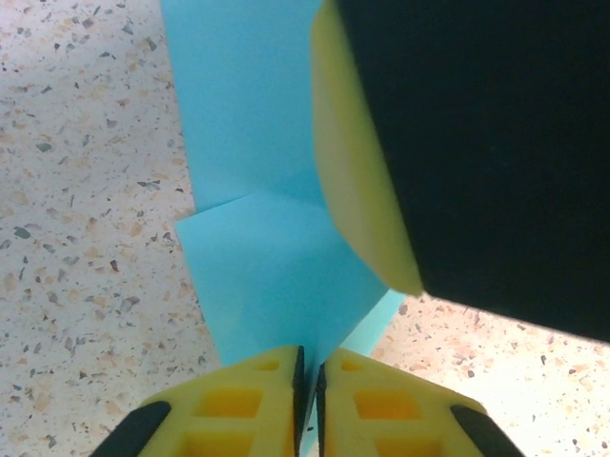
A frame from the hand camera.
The z-distance from the camera to the spot at pixel [259, 288] is 4.2 in.
Measured from the camera, the spot at pixel [46, 134] is 4.4 in away.
Taking depth into account, the spot at pixel [259, 288] and the spot at pixel [160, 271] are 1.2 in apart.
The spot at pixel [357, 329] has a depth from the camera of 4.2 in.
Measured point to point, the spot at pixel [180, 103] and the spot at pixel [46, 134] are 1.7 in apart.
From the viewpoint of this photo, the spot at pixel [227, 50] is 4.4 in away.
